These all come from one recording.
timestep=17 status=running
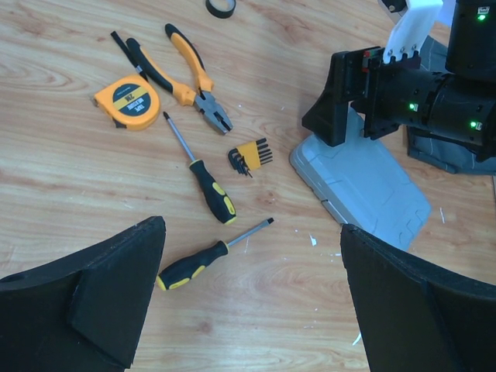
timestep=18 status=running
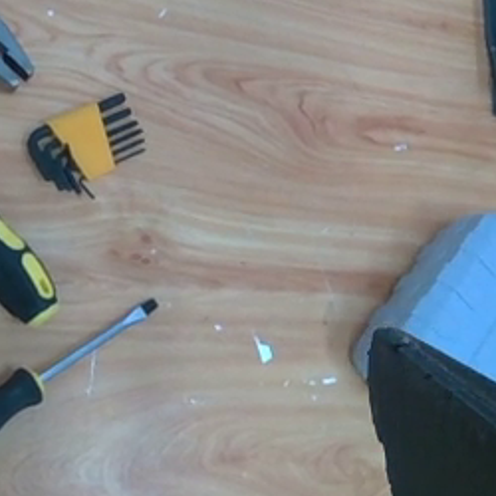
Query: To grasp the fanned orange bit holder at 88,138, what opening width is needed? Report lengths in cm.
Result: 3.5 cm
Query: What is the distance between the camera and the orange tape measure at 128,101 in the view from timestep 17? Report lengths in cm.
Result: 34.0 cm
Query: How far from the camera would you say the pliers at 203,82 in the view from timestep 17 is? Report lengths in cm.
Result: 38.0 cm
